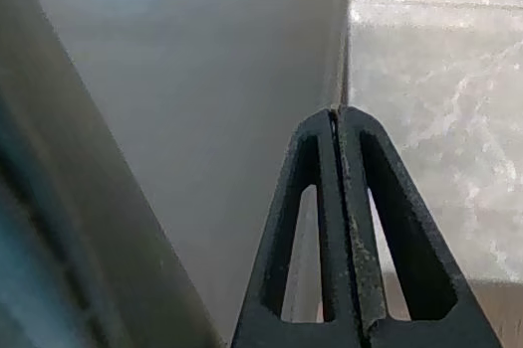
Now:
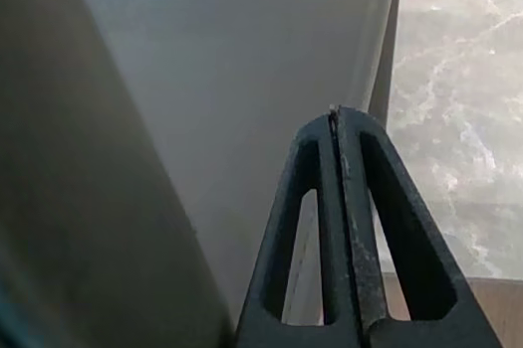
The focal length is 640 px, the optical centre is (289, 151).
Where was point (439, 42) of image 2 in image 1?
[465, 57]
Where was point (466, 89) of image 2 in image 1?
[490, 103]
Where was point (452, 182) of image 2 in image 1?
[474, 190]
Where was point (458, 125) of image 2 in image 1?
[481, 137]
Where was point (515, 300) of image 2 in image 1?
out of view
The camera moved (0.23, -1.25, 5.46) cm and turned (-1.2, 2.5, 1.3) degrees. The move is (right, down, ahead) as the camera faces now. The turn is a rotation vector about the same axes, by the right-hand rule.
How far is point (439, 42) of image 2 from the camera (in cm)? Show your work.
In image 1: (465, 57)
Lens distortion: small
With the camera's turn undone = (465, 57) rotated by (1.2, -2.5, -1.3) degrees = (434, 41)
Disparity in x = 434 − 439 = -5 px, too small to triangulate
Depth ≈ 110.7 cm
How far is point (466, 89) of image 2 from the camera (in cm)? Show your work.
In image 1: (490, 103)
Lens distortion: small
With the camera's turn undone = (490, 103) rotated by (1.2, -2.5, -1.3) degrees = (459, 86)
Disparity in x = 459 − 466 = -7 px, too small to triangulate
Depth ≈ 102.9 cm
